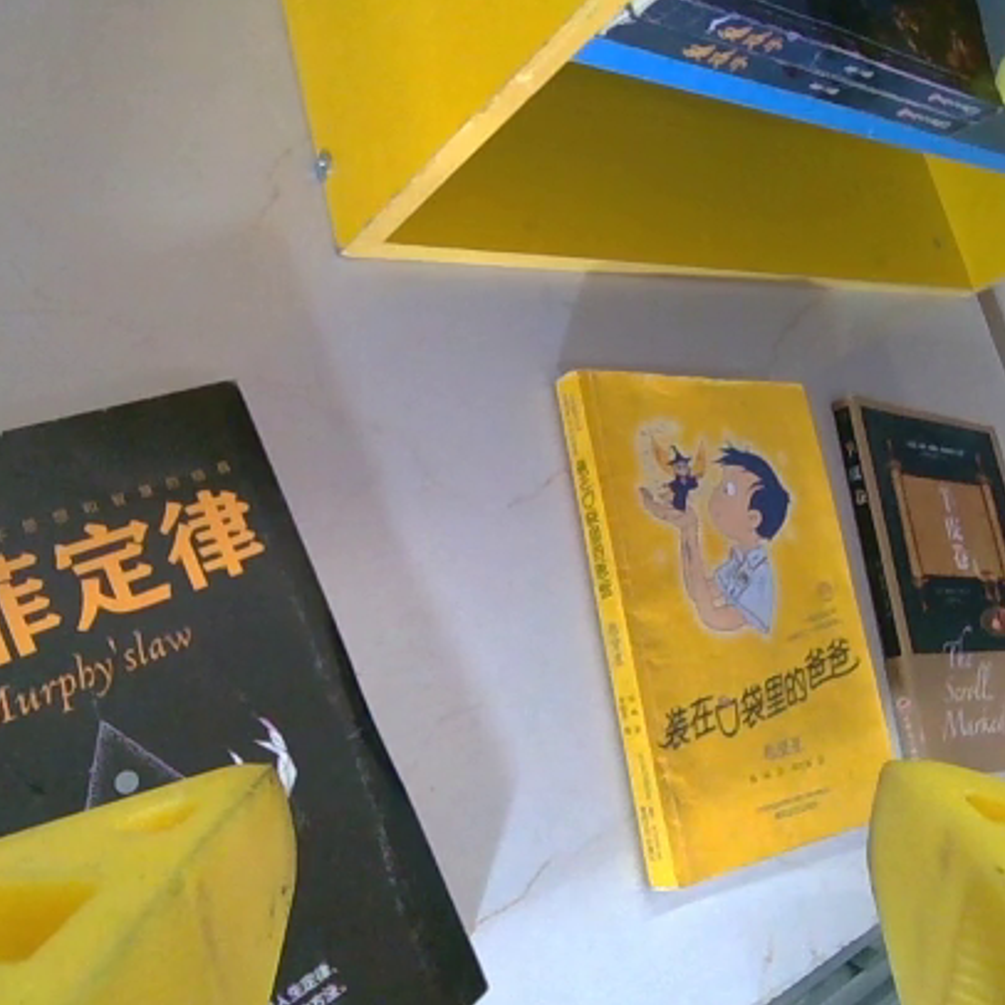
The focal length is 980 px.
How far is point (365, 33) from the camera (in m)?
0.350
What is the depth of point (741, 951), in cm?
38.9
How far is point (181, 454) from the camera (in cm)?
29.5
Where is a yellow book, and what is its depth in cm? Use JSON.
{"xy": [753, 733], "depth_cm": 40.8}
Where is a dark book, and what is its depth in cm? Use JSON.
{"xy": [60, 617], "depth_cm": 26.1}
